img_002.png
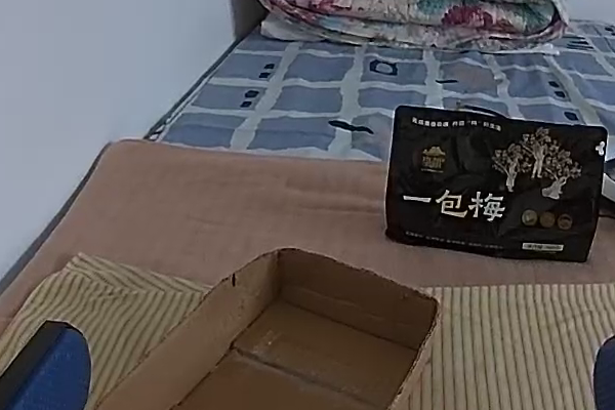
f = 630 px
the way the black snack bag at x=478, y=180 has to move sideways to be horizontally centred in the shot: left.
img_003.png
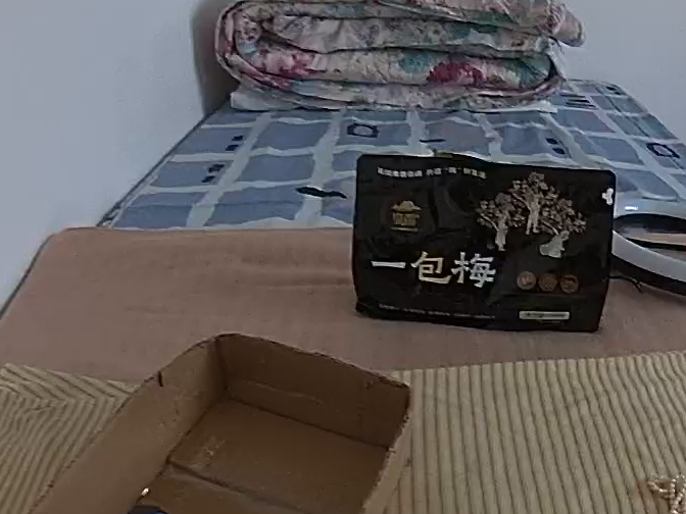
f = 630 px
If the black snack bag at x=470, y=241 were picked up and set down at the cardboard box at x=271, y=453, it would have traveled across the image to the left.
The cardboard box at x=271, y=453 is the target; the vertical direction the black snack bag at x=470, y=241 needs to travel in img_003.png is down.
